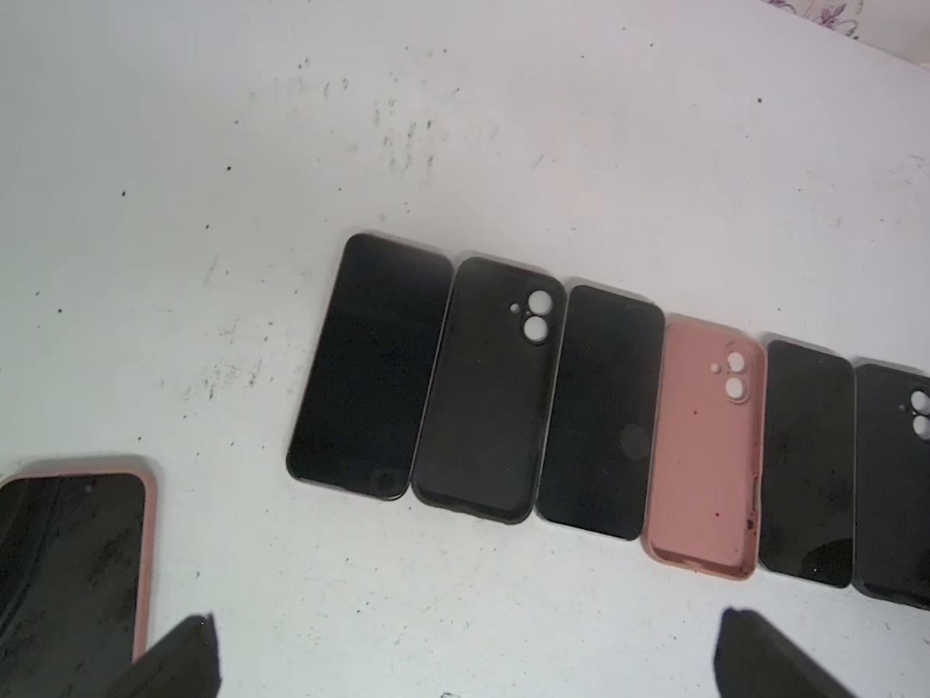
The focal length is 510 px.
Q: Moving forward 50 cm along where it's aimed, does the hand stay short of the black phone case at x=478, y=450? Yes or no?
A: no
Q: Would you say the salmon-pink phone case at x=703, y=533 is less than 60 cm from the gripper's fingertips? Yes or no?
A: yes
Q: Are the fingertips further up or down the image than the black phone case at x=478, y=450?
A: down
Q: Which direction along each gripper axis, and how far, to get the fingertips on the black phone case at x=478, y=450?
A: right by 0.8 cm, down by 10.2 cm, forward by 19.1 cm
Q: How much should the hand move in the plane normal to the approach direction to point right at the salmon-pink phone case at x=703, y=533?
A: right by 15.1 cm, down by 15.7 cm
